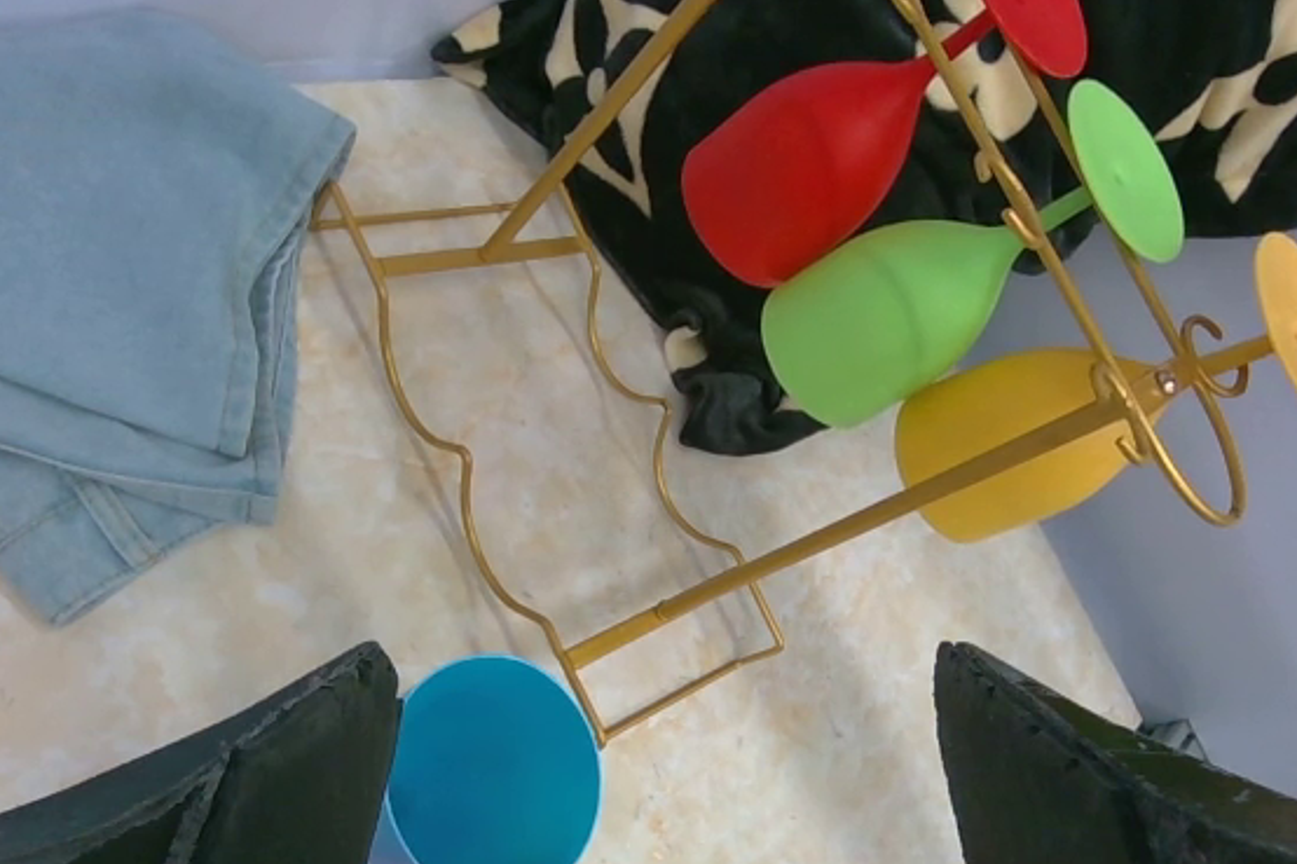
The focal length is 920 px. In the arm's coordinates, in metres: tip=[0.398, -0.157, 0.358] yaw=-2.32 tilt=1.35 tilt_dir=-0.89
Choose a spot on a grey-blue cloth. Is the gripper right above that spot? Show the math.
Grey-blue cloth: at (111, 179)
Where the gripper would land: (291, 861)
Offset right in the image ≈ -0.142 m
Offset up in the image ≈ 0.297 m
Image right, in the arm's axes = (cos(yaw), sin(yaw)) = (cos(-2.32), sin(-2.32)) = (-0.681, -0.732)
Image up, in the arm's axes = (-sin(yaw), cos(yaw)) = (0.732, -0.681)
Move = offset right × image right + offset up × image up = -0.142 × (-0.681, -0.732) + 0.297 × (0.732, -0.681) = (0.314, -0.098) m
Goal = tip + move = (0.398, -0.157) + (0.314, -0.098) = (0.712, -0.255) m
Length of the move = √(0.314² + (-0.098)²) = 0.329 m
Lined up (within 0.02 m)? 0.329 ≥ 0.02, so no
